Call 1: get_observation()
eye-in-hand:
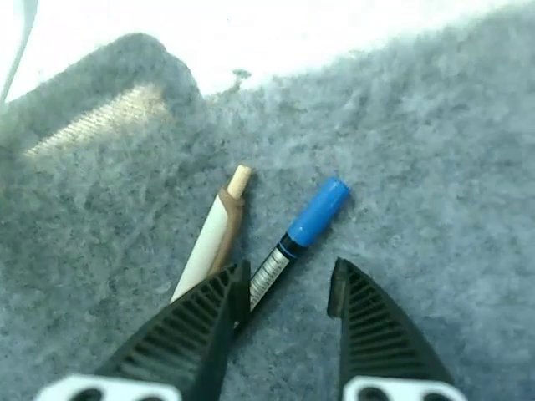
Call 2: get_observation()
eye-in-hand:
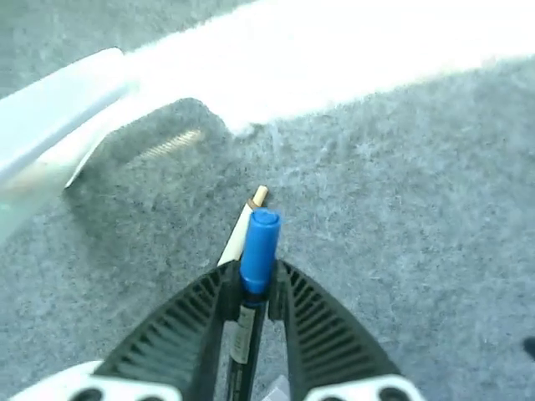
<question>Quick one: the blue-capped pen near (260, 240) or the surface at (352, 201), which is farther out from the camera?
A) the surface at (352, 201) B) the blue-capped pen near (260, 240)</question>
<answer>A)</answer>
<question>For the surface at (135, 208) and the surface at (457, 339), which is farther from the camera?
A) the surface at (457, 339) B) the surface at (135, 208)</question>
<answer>B)</answer>
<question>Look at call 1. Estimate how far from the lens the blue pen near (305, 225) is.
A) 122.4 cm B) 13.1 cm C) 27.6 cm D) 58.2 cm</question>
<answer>B)</answer>
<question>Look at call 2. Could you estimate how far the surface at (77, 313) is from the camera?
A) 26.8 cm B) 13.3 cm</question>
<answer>A)</answer>
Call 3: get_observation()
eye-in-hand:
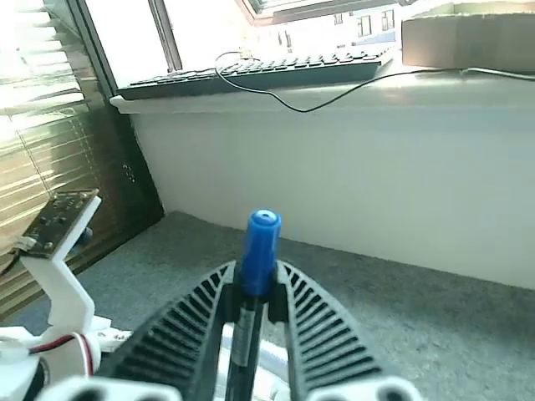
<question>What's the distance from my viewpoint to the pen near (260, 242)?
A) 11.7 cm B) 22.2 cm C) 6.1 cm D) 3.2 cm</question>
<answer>A)</answer>
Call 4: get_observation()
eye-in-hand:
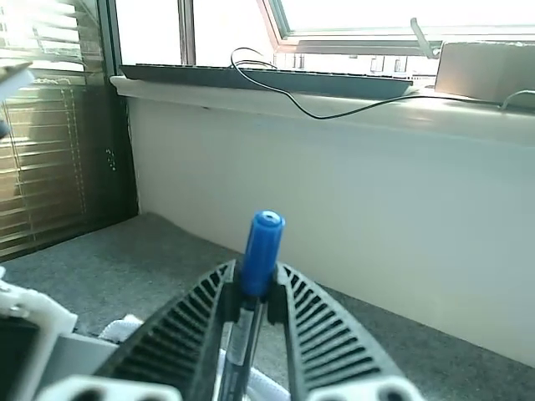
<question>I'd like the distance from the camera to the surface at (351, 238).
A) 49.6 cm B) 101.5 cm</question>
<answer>A)</answer>
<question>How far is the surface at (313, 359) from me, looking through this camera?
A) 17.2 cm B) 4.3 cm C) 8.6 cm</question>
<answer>C)</answer>
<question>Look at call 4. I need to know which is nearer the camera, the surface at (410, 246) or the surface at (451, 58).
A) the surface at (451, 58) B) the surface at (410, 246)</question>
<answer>A)</answer>
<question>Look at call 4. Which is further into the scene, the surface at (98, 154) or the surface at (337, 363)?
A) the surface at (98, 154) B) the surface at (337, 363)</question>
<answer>A)</answer>
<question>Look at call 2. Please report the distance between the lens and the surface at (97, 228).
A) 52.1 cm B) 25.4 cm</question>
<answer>B)</answer>
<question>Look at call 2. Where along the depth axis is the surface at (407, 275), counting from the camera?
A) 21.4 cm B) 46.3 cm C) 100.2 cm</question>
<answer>A)</answer>
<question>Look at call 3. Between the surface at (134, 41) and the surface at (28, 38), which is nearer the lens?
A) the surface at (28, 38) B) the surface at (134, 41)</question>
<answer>A)</answer>
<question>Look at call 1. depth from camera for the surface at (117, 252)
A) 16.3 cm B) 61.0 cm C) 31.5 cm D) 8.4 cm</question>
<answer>A)</answer>
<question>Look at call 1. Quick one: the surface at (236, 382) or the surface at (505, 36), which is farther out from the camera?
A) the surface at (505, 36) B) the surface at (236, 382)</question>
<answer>B)</answer>
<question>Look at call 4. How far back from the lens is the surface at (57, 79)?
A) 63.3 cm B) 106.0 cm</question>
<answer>A)</answer>
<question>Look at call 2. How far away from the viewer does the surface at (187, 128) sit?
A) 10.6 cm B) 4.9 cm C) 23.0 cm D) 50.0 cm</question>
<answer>C)</answer>
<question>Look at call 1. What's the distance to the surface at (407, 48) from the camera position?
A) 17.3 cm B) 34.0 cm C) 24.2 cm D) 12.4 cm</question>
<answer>D)</answer>
